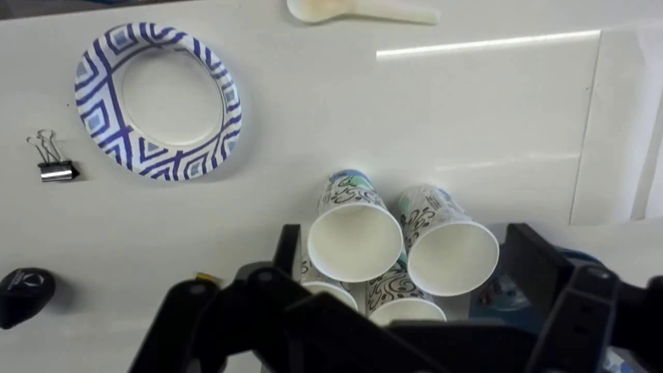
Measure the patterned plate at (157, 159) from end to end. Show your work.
Real span ≈ 14.6 cm
Edge pixels: (113, 158), (204, 45)
Span in pixels = √((204 - 113)² + (158 - 45)²) = 145 px
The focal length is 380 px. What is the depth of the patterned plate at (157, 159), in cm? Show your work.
Distance from the camera = focal length · real span / span in pixels = 380 · 14.6 / 145 = 38.3 cm
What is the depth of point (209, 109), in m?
0.393
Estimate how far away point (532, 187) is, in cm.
45.2
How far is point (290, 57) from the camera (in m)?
0.375
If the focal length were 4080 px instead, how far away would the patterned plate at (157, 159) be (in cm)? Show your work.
Distance from the camera = focal length · real span / span in pixels = 4080 · 14.6 / 145 = 410.8 cm
